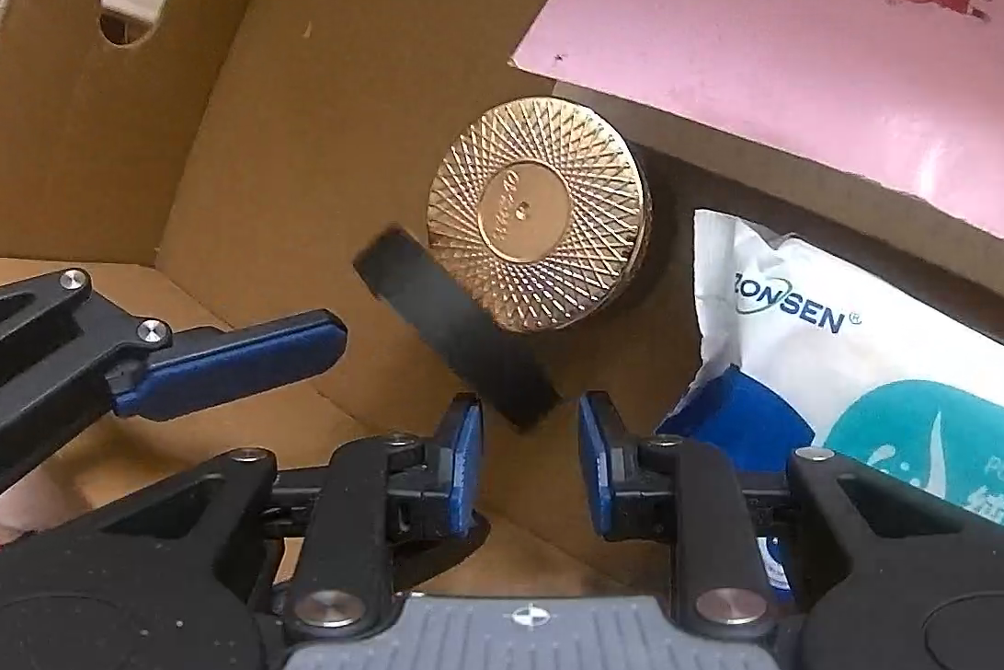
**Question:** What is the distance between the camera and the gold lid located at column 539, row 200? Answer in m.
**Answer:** 0.15

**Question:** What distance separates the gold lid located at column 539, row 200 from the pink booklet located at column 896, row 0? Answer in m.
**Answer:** 0.10

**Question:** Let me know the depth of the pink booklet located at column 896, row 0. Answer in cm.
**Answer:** 14

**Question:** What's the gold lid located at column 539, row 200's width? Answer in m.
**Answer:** 0.05

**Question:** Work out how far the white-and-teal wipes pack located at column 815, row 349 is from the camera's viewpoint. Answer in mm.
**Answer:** 119

